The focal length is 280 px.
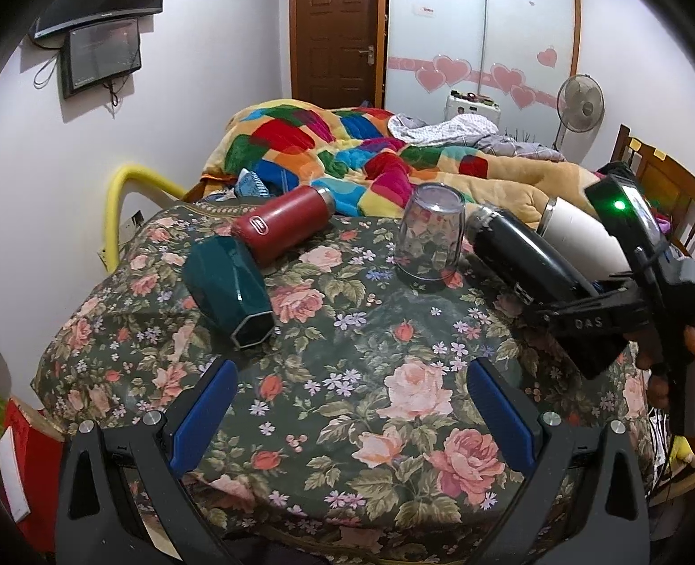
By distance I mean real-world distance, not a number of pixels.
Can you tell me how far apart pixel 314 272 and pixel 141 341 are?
0.819 feet

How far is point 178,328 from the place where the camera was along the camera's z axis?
0.29 metres

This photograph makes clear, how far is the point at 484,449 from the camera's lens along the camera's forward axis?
0.16m

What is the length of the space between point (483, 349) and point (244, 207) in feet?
1.70

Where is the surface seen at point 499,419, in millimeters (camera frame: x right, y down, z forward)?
(53, 48, 76)

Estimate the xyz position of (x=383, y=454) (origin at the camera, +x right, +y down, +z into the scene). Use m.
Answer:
(0.025, 0.123, 0.168)

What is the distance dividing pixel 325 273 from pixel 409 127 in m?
0.85

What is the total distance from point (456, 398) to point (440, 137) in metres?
0.85

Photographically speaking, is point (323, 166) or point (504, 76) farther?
point (504, 76)

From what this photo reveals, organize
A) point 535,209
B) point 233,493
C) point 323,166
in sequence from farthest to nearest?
point 323,166
point 535,209
point 233,493

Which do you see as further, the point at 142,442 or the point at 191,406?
the point at 191,406

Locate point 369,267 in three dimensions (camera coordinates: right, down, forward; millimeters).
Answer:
(24, -16, 295)

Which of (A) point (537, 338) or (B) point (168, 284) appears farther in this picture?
(B) point (168, 284)

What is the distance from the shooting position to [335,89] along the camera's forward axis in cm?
217.8

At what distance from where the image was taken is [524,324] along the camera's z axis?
0.775 feet

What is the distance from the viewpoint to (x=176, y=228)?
1.631 ft

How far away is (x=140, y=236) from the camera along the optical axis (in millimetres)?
437

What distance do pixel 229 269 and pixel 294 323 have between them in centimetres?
7.8

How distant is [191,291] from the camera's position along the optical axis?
0.726 ft

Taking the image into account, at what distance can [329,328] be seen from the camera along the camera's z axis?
0.25 m

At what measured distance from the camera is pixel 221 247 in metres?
0.22

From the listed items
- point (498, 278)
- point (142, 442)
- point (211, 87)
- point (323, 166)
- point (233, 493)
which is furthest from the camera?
point (211, 87)

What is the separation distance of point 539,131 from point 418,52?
110.5cm
